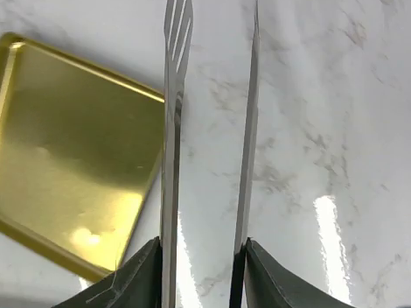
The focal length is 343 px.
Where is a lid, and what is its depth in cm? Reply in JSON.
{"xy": [60, 192], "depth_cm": 31.2}
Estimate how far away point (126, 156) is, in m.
0.292
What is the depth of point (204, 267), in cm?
29.0
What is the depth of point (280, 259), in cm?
27.3
